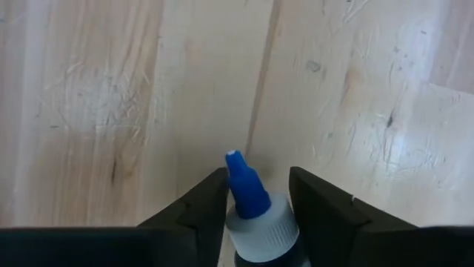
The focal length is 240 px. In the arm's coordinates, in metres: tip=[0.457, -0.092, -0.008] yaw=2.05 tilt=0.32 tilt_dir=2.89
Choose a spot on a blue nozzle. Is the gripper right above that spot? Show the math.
Blue nozzle: at (244, 186)
Going straight down, the gripper lands at: (260, 177)
Gap right in the image ≈ -0.012 m
Gap up in the image ≈ 0.002 m
Image right, in the arm's axes = (cos(yaw), sin(yaw)) = (cos(2.05), sin(2.05)) = (-0.461, 0.887)
Image up, in the arm's axes = (-sin(yaw), cos(yaw)) = (-0.887, -0.461)
Move = gap right × image right + gap up × image up = -0.012 × (-0.461, 0.887) + 0.002 × (-0.887, -0.461) = (0.004, -0.012) m
New position = tip + move = (0.457, -0.092) + (0.004, -0.012) = (0.461, -0.104) m
Distance to move = √(0.004² + (-0.012)²) = 0.013 m
Lined up (within 0.02 m)? 0.013 < 0.02, so yes
